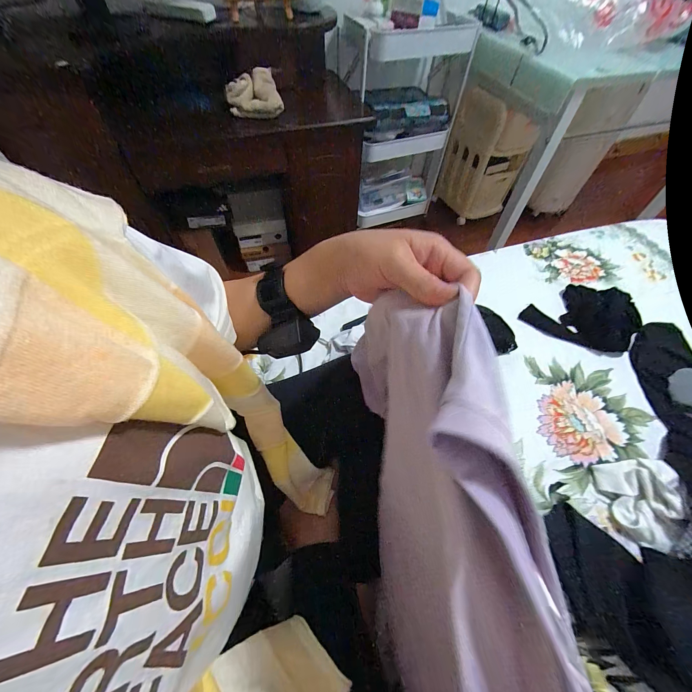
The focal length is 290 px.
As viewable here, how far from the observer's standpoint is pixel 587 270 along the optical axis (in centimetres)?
76.2

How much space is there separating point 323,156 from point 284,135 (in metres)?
0.200

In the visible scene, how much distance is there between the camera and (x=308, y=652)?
1.009 feet

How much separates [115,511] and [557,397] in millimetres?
693

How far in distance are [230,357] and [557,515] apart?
1.875 ft

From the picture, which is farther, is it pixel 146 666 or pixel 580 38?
pixel 580 38

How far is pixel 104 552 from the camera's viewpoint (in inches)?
5.76

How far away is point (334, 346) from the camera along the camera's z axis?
2.008 feet

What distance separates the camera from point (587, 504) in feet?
1.605

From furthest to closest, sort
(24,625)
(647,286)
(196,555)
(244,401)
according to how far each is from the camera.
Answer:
(647,286) → (244,401) → (196,555) → (24,625)

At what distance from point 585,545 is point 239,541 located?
20.68 inches

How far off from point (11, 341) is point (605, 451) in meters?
0.756

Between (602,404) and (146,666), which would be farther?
(602,404)

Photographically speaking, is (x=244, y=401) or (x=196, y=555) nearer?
(x=196, y=555)

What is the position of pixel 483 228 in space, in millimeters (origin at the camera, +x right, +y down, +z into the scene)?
(805, -690, 1721)

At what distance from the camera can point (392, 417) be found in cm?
27.7

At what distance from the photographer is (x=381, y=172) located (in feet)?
4.514

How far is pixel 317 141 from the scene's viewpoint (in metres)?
1.070

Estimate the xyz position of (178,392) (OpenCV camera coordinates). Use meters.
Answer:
(-0.105, 0.029, 0.184)

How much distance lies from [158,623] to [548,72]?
154.7 cm

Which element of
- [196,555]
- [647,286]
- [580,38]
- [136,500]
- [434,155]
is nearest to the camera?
[136,500]

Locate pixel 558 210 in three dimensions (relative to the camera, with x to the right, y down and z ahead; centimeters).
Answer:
(117.3, -75.0, 162.2)

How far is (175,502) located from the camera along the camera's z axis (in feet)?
0.635
